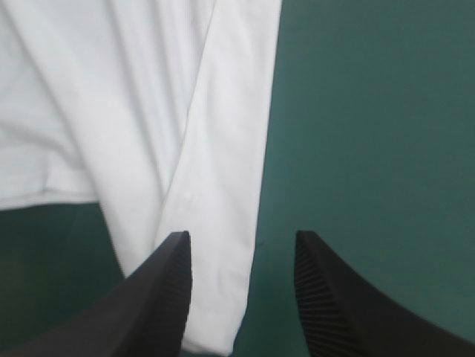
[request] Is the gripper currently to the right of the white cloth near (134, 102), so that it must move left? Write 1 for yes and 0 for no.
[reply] 1
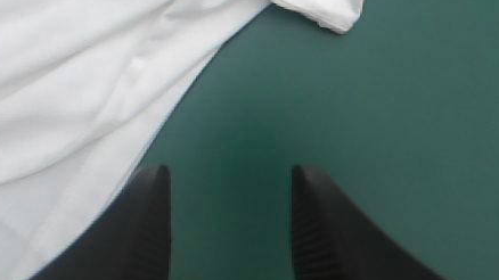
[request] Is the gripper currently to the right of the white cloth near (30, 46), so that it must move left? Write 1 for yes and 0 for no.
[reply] 1
